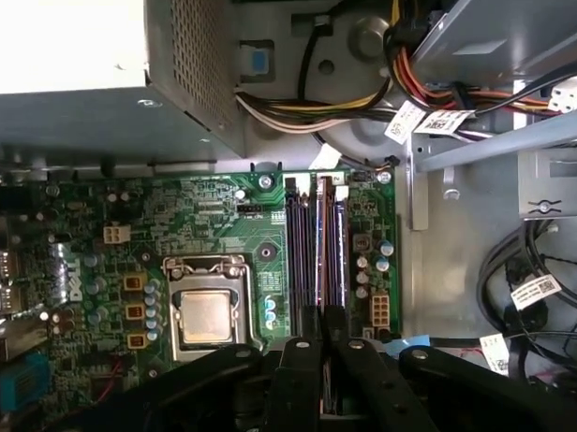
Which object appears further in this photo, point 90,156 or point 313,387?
point 90,156

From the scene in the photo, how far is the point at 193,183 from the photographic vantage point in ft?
0.75

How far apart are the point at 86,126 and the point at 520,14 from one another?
15.8 centimetres

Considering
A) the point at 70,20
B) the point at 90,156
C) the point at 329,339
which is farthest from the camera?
the point at 90,156

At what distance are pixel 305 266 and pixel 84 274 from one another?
13.9 centimetres

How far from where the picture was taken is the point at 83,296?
0.764 feet

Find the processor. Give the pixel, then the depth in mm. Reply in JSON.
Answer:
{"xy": [203, 315], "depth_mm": 226}

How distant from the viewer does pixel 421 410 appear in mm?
77

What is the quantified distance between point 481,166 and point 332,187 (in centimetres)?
10.7

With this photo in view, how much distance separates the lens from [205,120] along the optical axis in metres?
0.14

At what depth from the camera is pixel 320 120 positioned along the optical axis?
8.89 inches

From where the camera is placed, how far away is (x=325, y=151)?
226mm

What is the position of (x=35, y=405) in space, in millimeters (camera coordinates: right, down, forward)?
(-160, 120, 233)

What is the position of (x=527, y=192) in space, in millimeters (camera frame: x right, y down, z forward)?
(119, -12, 181)

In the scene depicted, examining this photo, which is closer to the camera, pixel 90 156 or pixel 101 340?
pixel 90 156

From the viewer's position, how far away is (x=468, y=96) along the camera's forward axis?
0.687ft

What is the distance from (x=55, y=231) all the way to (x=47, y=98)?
17.0cm

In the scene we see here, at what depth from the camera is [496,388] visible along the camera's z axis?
0.290 feet

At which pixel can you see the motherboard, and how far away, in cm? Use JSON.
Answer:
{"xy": [229, 242], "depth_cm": 22.9}
